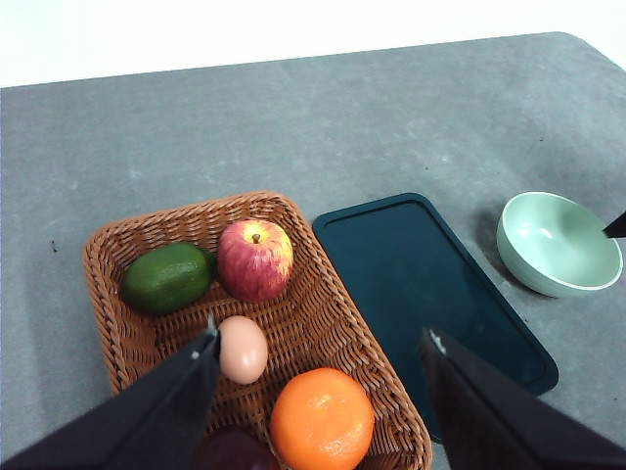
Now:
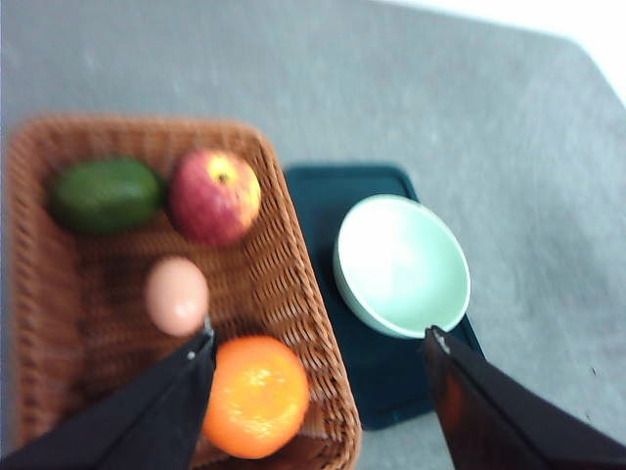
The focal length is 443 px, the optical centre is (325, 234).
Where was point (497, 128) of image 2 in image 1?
[506, 134]
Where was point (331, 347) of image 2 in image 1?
[383, 365]
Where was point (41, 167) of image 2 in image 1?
[111, 266]
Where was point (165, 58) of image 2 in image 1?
[194, 155]
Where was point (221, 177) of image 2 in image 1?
[255, 238]
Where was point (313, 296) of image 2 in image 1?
[357, 323]
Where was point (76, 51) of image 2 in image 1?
[122, 168]
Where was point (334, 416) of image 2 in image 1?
[401, 428]
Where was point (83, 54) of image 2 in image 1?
[128, 169]
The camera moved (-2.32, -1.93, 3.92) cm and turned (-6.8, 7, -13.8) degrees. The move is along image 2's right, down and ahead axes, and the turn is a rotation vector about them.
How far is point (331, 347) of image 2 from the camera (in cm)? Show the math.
Match in image 1: (383, 365)
Lens distortion: small
Corrected for the turn = (383, 365) rotated by (6.8, -7, 13.8) degrees = (303, 313)
Shift in y = 313 - 347 = -34 px
Pixels from centre = 313 - 234 = 79 px
Depth = (focal length * move down - pixels from centre * move ahead) / shift = (443 * (-1.93) - 79 * 3.92) / (-34) = (-854.99 - 309.68) / (-34) = -1164.67 / (-34) = 34.3 cm
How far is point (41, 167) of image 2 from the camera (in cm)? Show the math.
Match in image 1: (111, 266)
Lens distortion: small
Corrected for the turn = (111, 266) rotated by (6.8, -7, 13.8) degrees = (44, 151)
Shift in y = 151 - 167 = -16 px
Pixels from centre = 151 - 234 = -83 px
Depth = (focal length * move down - pixels from centre * move ahead) / shift = (443 * (-1.93) - (-83) * 3.92) / (-16) = (-854.99 - (-325.36)) / (-16) = -529.63 / (-16) = 33.1 cm
